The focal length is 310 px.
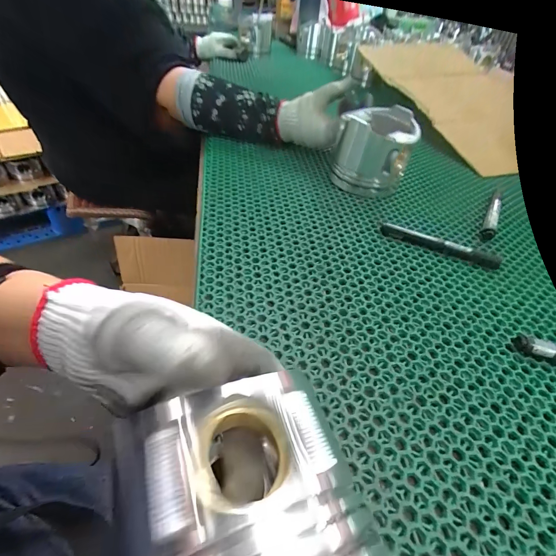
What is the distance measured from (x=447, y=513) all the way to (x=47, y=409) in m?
0.384

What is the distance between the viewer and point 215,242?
36.4 cm

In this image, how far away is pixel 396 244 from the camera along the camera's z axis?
38.5cm

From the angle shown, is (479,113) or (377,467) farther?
(479,113)

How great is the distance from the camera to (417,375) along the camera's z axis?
0.270 meters

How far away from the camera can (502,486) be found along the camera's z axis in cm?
21.6

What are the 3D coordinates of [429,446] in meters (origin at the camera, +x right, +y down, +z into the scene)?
(0.114, 0.127, 0.231)

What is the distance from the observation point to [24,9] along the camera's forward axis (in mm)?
522

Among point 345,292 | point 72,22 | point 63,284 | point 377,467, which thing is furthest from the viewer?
point 72,22

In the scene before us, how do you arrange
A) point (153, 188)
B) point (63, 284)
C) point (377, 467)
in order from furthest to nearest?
point (153, 188), point (377, 467), point (63, 284)

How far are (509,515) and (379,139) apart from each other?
39.4 cm

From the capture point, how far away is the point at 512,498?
0.694 feet

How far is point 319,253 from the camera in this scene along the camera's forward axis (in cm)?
36.8

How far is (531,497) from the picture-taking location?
21.3cm

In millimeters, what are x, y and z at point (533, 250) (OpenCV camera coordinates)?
(337, -37, 404)

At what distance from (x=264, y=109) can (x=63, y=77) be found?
0.399 metres

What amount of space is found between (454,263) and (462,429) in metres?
0.202

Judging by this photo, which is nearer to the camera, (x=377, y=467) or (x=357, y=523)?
(x=357, y=523)

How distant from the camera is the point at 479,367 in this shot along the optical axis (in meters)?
0.279

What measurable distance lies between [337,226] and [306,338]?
176 millimetres

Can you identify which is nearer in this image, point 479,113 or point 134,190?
point 479,113

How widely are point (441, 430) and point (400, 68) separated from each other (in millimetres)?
774

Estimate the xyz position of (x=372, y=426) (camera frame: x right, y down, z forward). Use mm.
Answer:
(74, 116, 239)
